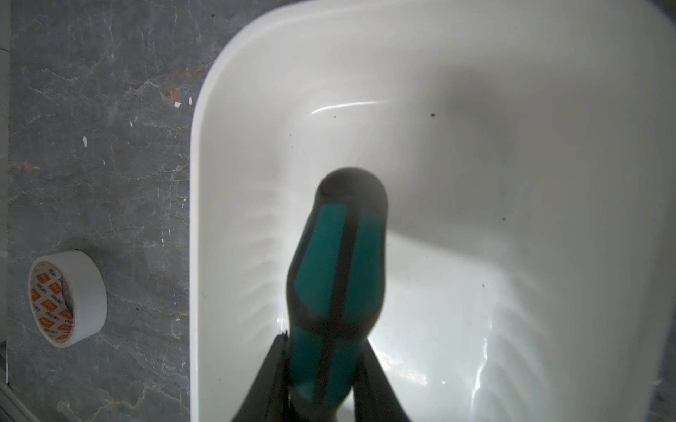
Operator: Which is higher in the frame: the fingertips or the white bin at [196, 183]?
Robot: the white bin at [196, 183]
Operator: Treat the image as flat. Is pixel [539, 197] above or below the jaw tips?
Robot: above
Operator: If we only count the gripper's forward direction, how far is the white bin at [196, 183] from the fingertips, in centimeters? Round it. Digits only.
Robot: 4
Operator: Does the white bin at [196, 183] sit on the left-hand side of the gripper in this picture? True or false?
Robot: true
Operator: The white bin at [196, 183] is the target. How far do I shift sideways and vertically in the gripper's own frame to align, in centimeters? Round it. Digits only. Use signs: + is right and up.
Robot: (-6, 5)
